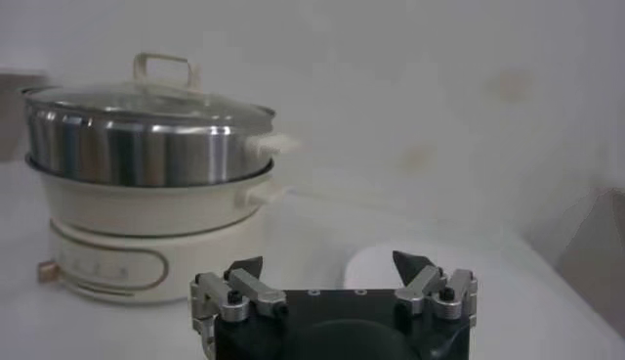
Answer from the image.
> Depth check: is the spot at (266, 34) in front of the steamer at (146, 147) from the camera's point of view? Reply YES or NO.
NO.
